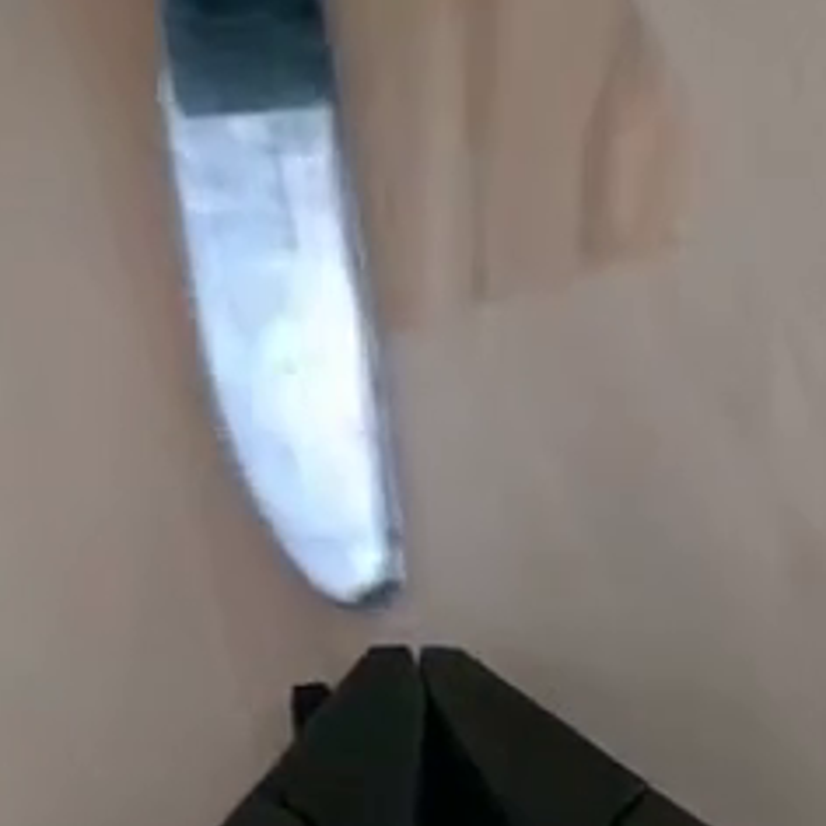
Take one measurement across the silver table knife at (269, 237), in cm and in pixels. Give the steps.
Real size ≈ 1.7 cm
Opposite edges: (187, 249), (356, 225)
Apparent size = sqrt((356 - 187)^2 + (249 - 225)^2) = 171 px
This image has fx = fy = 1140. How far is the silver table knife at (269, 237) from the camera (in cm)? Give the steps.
Distance from the camera = focal length * real size / apparent size = 1140 * 1.7 / 171 = 11.3 cm
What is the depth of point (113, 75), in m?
0.122
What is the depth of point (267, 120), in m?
0.117
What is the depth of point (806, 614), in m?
0.103
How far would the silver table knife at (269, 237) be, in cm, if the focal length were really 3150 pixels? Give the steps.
Distance from the camera = focal length * real size / apparent size = 3150 * 1.7 / 171 = 31.3 cm
